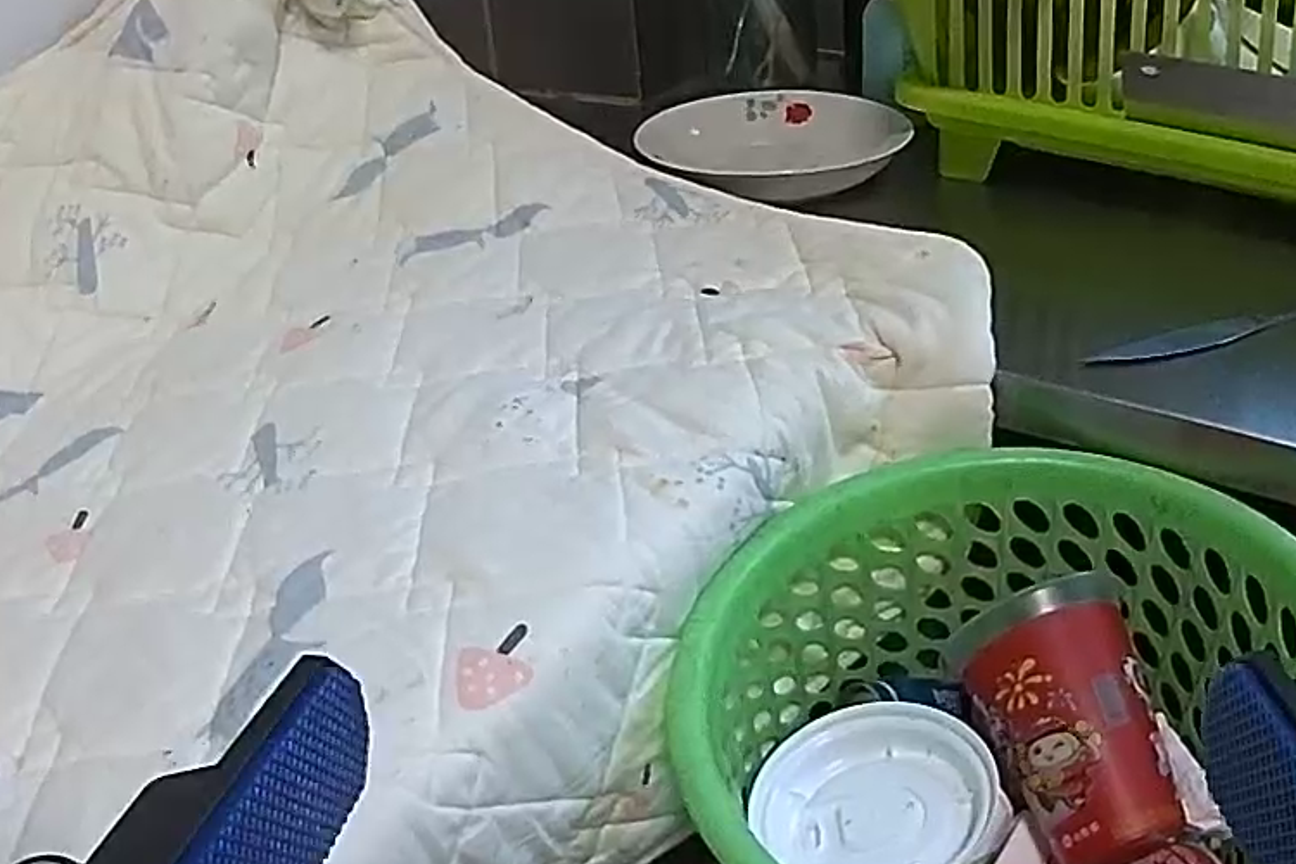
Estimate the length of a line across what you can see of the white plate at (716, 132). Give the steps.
Physical size ≈ 17.5 cm
Opposite edges: (636, 147), (902, 147)
Apparent size = 902 - 636 = 266 px
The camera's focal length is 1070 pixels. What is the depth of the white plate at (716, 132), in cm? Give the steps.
Distance = focal length · physical size / apparent size = 1070 · 17.5 / 266 = 70.4 cm
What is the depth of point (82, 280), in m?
0.521
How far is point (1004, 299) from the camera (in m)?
0.540
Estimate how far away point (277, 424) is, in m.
0.441
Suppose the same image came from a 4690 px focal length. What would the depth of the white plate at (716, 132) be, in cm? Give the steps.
Distance = focal length · physical size / apparent size = 4690 · 17.5 / 266 = 308.6 cm
